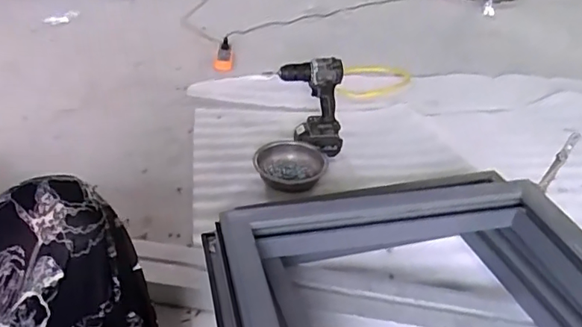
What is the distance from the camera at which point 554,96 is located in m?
1.731

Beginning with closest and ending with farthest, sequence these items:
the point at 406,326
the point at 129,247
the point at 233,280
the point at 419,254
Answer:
the point at 129,247 < the point at 233,280 < the point at 406,326 < the point at 419,254

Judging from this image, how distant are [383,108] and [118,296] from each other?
1284mm

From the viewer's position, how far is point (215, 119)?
1607 millimetres

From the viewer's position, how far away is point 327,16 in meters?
2.369

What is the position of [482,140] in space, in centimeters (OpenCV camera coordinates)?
(56.6, -6.7, 161.0)

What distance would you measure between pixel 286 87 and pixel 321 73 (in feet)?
1.096

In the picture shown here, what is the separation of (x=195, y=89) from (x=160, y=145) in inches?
9.43

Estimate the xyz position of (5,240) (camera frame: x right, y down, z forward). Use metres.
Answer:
(-0.213, 0.058, 0.407)

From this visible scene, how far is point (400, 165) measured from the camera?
1459mm

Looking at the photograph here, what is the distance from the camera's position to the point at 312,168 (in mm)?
1335

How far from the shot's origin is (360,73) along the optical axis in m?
1.841

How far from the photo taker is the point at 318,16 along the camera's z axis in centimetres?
236.9

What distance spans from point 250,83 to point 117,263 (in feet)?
4.391

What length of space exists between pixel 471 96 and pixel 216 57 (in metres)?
0.871

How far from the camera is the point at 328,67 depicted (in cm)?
130.3

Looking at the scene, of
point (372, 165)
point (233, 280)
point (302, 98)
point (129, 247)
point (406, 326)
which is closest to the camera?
point (129, 247)

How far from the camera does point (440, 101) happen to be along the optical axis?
1736 millimetres

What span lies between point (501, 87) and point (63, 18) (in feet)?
5.555

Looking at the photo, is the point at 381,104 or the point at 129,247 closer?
the point at 129,247

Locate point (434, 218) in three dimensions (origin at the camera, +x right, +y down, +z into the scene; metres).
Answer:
(0.233, 0.089, 0.882)

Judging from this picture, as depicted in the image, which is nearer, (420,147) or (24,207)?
(24,207)
